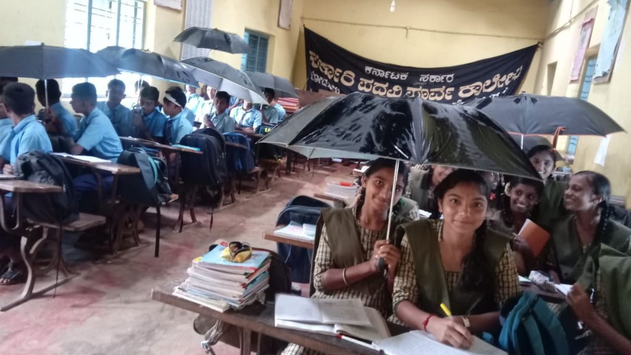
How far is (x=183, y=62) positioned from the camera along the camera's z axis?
514cm

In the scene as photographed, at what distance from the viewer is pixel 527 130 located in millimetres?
2881

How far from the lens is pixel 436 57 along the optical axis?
11.1m

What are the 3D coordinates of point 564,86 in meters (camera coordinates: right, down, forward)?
(3.78, -1.39, 6.90)

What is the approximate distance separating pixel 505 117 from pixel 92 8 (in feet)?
16.5

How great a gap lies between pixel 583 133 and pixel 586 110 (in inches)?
7.7

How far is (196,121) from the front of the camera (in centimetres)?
707

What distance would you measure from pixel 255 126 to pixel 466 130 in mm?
6029

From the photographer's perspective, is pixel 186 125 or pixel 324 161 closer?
pixel 186 125

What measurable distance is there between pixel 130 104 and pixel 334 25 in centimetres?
652

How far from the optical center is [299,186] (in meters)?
7.64

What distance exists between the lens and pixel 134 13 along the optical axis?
6469mm

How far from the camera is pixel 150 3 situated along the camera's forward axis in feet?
21.6

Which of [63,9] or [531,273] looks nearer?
[531,273]

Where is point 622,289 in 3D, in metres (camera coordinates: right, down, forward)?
(1.13, 0.41, 1.68)

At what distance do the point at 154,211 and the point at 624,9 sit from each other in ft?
17.0

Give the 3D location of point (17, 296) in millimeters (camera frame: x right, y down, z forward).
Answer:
(-1902, 755, 2900)

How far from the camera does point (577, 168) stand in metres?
5.18

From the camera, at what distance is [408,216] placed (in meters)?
2.33

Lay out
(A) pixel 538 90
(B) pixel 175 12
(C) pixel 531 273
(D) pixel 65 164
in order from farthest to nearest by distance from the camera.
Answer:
(A) pixel 538 90 > (B) pixel 175 12 > (D) pixel 65 164 > (C) pixel 531 273

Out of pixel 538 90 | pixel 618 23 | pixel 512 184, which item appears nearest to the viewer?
pixel 512 184

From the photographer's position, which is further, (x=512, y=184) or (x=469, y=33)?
(x=469, y=33)

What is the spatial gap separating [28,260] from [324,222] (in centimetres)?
215
